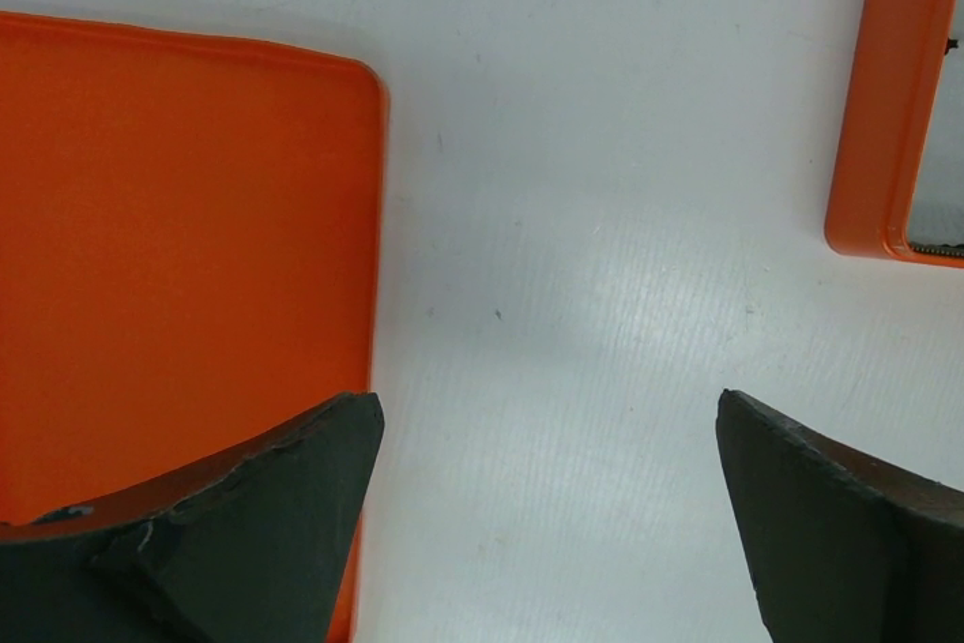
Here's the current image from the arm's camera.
Input: To back the gripper away from the orange lid at (x=174, y=153) along the image's horizontal axis, should it move left or right?
Options: right | left
Output: right
Input: Which direction, right or left, gets the orange lid at (x=174, y=153) over to the orange box at (x=904, y=27)?
Options: right | left
Output: right
Input: Will the fingertips stop short of the orange lid at (x=174, y=153) if the gripper is pushed forward 30 centimeters?
Options: Yes | No
Output: No
Input: Assuming the orange lid at (x=174, y=153) stays put, should the orange box at (x=904, y=27) be carried down or up in the picture to reach it?
Options: up | down
Output: down
